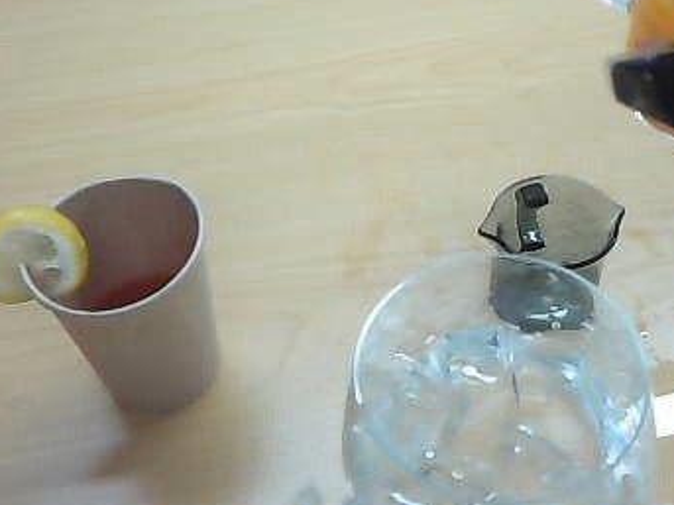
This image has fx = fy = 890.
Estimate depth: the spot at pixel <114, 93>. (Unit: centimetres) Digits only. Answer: 59.5
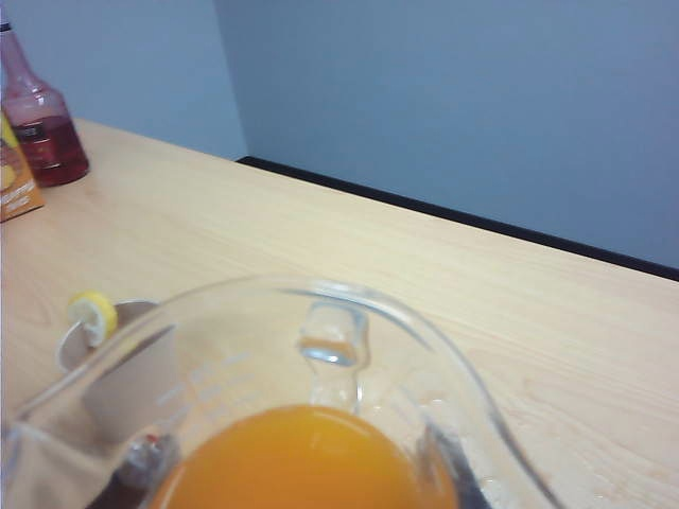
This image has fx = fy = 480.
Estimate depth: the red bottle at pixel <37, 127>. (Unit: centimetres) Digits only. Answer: 73.8
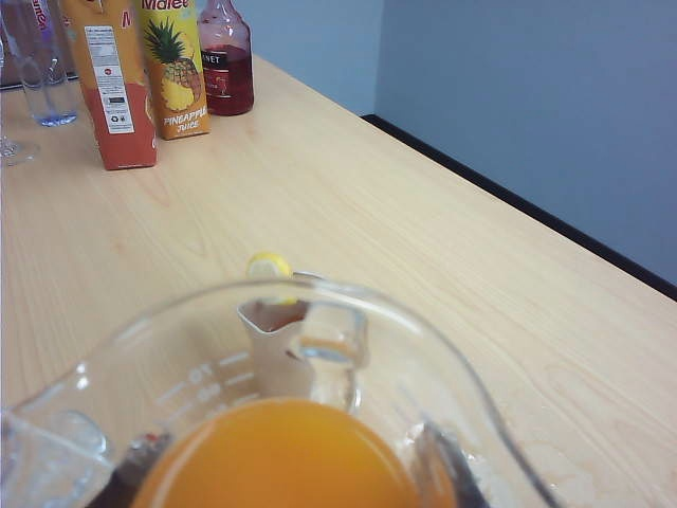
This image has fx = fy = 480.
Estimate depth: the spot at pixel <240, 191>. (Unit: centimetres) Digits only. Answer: 64.1
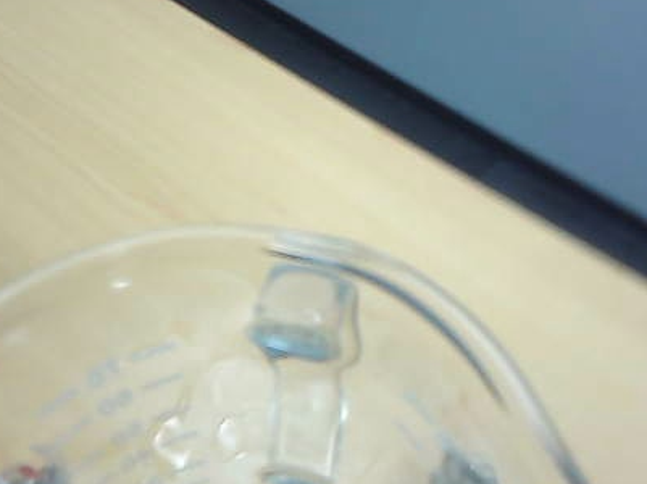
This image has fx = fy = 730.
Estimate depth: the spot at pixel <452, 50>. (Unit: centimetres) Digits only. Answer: 179.8
